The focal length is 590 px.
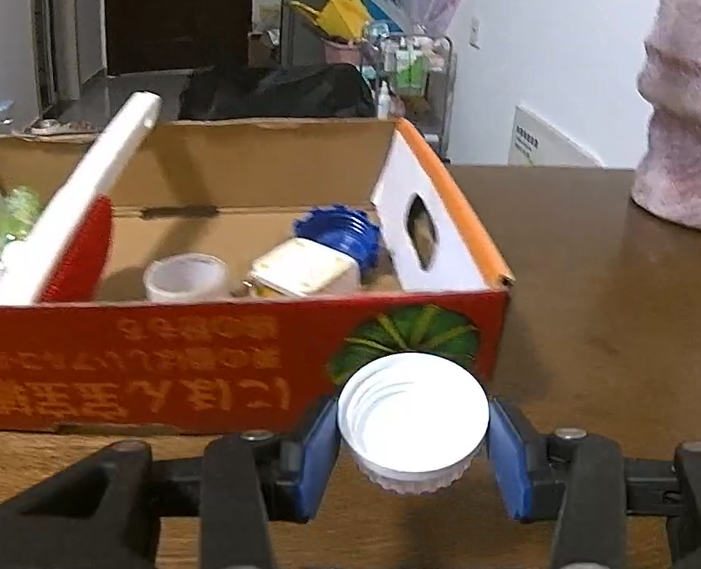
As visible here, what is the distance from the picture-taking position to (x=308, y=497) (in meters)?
0.105

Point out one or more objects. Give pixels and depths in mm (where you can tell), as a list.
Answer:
- white screw cap (414, 418): 147 mm
- cream tub (305, 273): 287 mm
- orange cardboard box (157, 361): 211 mm
- blue lid (339, 230)
- small white cup (185, 277): 306 mm

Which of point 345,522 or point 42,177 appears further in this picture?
point 42,177

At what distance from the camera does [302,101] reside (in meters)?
1.389

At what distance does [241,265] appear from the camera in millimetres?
359

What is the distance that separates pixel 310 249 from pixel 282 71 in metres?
1.211

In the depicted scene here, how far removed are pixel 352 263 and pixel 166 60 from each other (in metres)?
4.471

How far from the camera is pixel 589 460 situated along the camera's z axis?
92mm

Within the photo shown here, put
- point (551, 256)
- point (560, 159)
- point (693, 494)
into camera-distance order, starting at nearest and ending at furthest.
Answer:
point (693, 494) < point (551, 256) < point (560, 159)

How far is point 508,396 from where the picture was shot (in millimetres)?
264

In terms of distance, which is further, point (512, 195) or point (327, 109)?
point (327, 109)

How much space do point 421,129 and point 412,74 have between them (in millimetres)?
263

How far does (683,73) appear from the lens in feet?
1.250

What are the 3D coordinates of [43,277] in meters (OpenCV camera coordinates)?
(-0.134, -0.002, 0.233)

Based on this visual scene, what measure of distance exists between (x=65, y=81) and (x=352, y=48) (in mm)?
2106

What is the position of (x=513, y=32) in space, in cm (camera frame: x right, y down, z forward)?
(40.6, -64.5, 137.4)

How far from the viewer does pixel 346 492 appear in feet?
0.709

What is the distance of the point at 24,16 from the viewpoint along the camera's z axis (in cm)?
259.9
